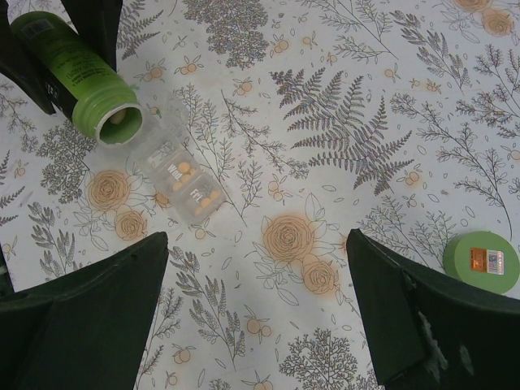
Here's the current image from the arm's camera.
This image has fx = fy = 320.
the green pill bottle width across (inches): 1.8
